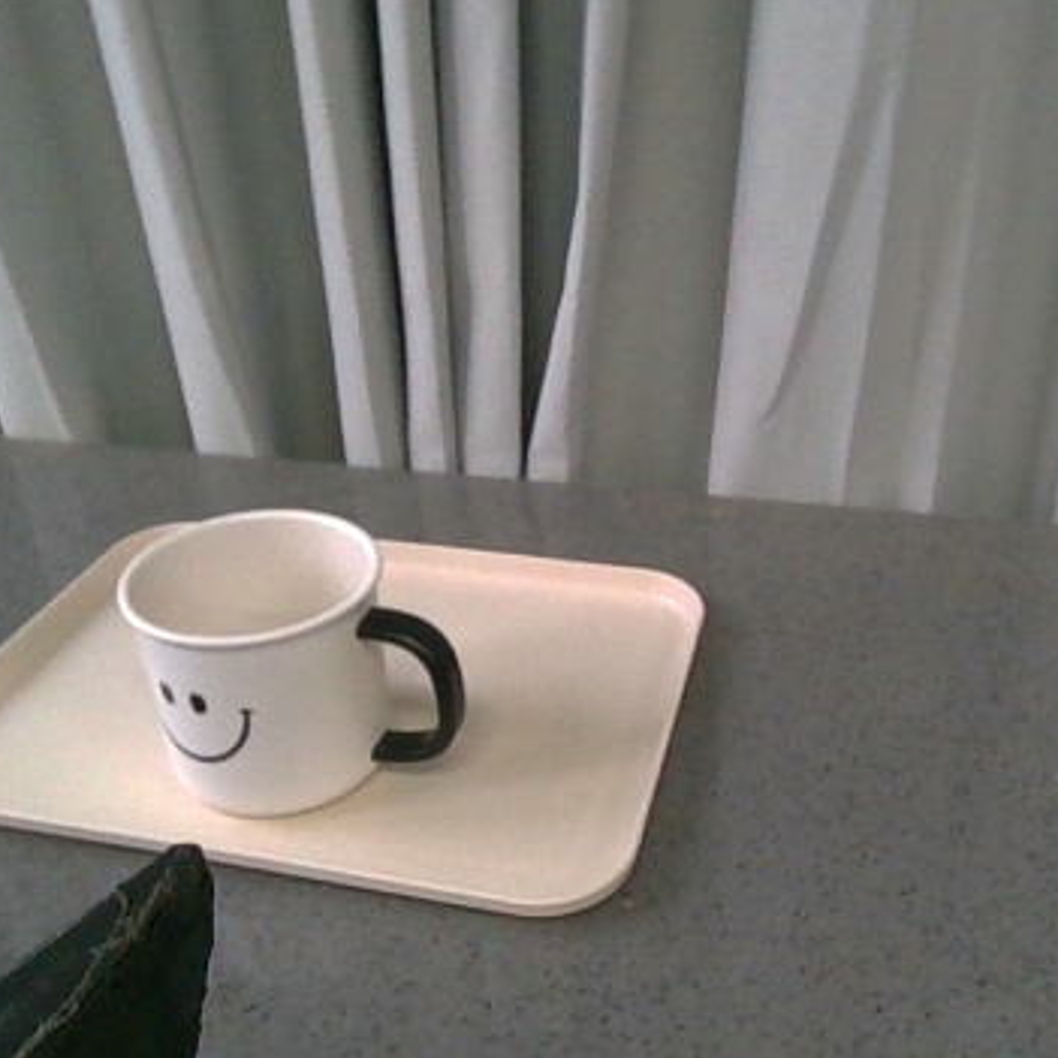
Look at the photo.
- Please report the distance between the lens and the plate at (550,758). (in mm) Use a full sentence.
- From where the picture was taken, the plate at (550,758) is about 482 millimeters away.
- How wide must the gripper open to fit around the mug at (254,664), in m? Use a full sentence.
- Edge to edge, the mug at (254,664) spans 0.093 meters.
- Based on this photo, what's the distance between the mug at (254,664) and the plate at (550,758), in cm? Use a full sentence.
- The estimated distance from the plate at (550,758) to the mug at (254,664) is 13.1 centimeters.
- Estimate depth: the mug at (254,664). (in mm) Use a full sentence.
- The range from the camera to the mug at (254,664) is 402 millimeters.
